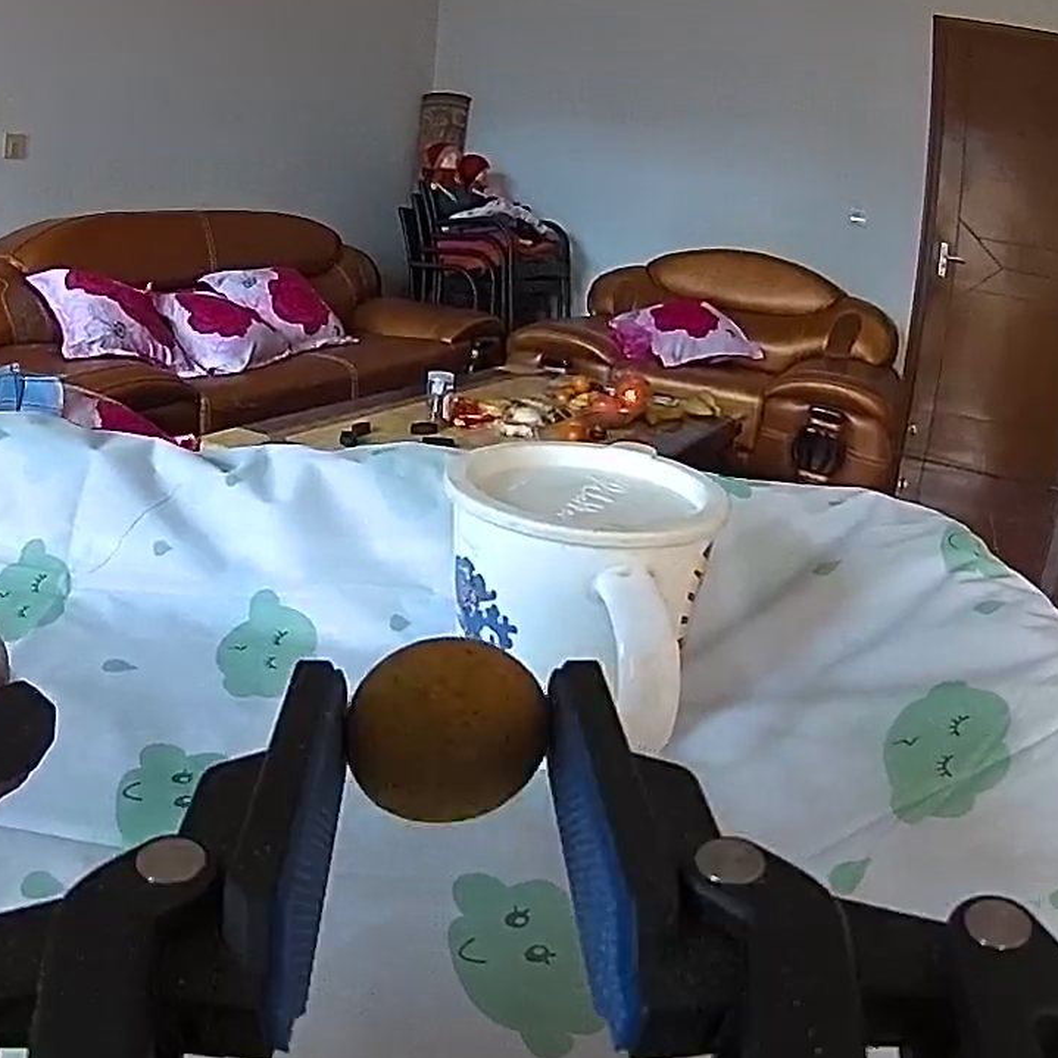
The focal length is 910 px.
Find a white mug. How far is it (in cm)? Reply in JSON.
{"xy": [579, 546], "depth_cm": 26.9}
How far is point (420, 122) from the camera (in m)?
4.60
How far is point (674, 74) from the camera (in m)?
3.99
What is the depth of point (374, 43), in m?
4.16
